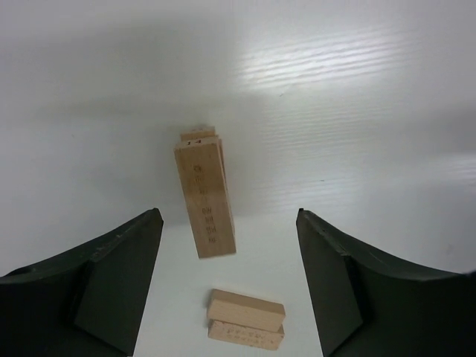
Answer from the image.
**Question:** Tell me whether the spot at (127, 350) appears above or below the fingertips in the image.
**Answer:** Below

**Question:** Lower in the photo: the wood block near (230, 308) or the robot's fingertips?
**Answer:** The wood block near (230, 308)

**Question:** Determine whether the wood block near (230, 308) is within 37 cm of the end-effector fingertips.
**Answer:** Yep

